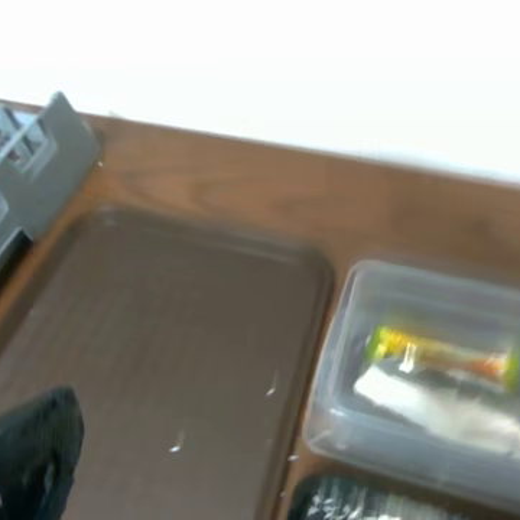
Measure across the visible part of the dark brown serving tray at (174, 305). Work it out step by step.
True size ~ 29.2 cm
Edges: (4, 338), (297, 410)
Size in pixels = sqrt((297 - 4)**2 + (410 - 338)**2) = 302 px
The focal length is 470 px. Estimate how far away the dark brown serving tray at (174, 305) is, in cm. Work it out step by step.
Distance from the camera = focal length * true size / size in pixels = 470 * 29.2 / 302 = 45.4 cm
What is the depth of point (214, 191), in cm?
56.5
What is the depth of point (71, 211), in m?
0.549
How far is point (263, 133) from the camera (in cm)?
59.3
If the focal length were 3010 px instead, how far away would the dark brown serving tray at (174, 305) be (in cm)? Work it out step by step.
Distance from the camera = focal length * true size / size in pixels = 3010 * 29.2 / 302 = 291.0 cm
